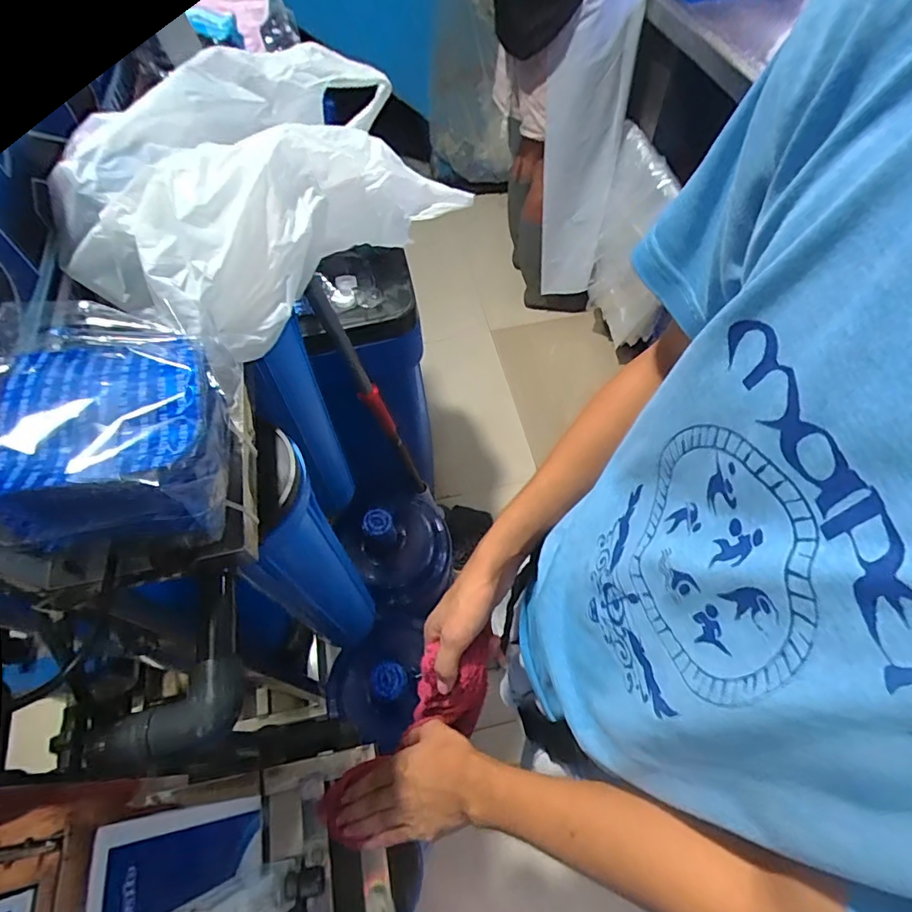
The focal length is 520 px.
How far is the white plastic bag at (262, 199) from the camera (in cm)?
46.5
